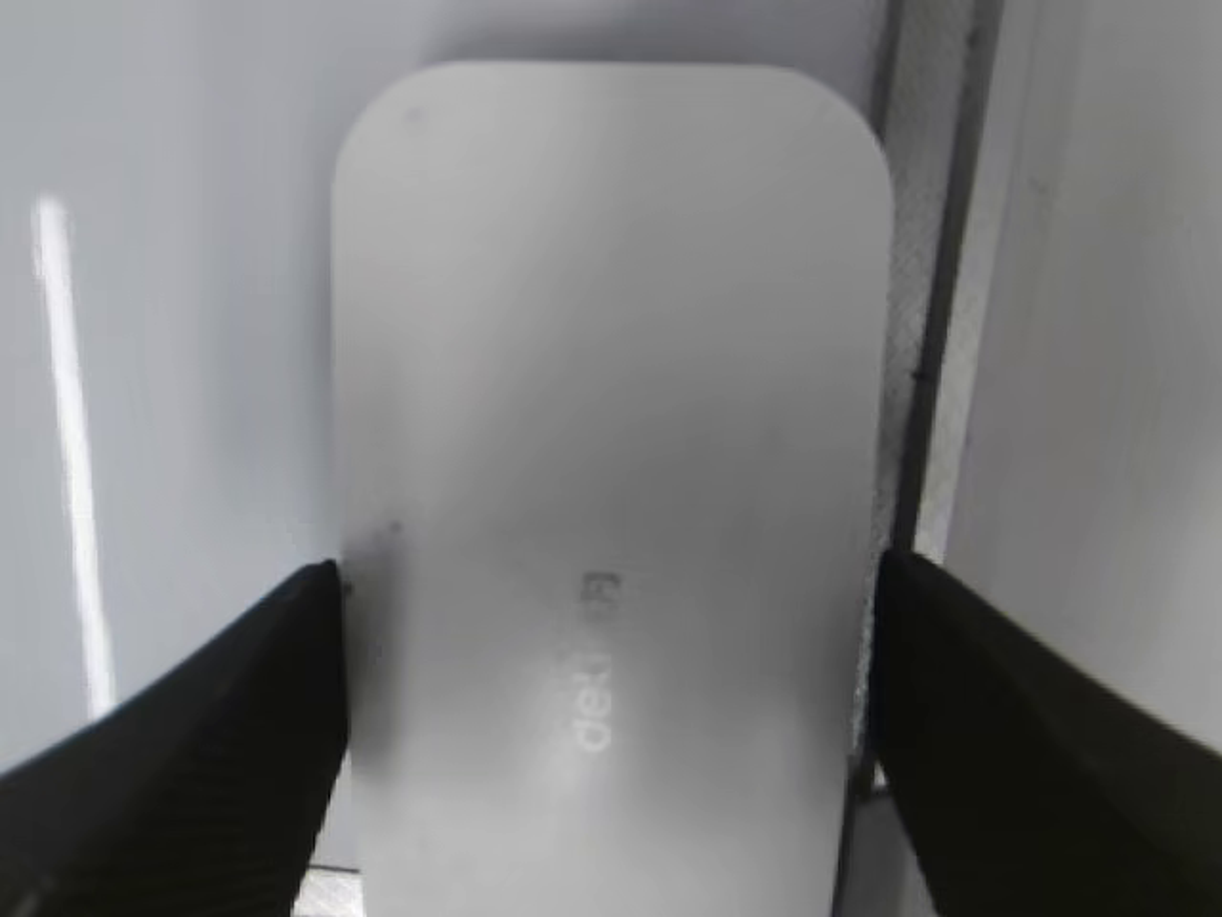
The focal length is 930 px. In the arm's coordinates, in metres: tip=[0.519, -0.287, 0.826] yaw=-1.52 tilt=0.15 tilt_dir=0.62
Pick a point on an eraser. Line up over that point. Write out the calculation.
Eraser: pixel (611, 421)
Going straight down, the gripper lands at: (606, 620)
Gap right in the picture ≈ 0.001 m
Gap up in the picture ≈ 0.028 m
Picture right, in the arm's axes = (cos(yaw), sin(yaw)) = (cos(-1.52), sin(-1.52)) = (0.051, -0.999)
Picture up, in the arm's axes = (-sin(yaw), cos(yaw)) = (0.999, 0.051)
Move = gap right × picture right + gap up × picture up = 0.001 × (0.051, -0.999) + 0.028 × (0.999, 0.051) = (0.028, 0.000) m
Goal = tip + move = (0.519, -0.287) + (0.028, 0.000) = (0.547, -0.287) m
Length of the move = √(0.028² + 0.000²) = 0.028 m
Lined up before the move (within 0.02 m)? 0.028 ≥ 0.02, so no
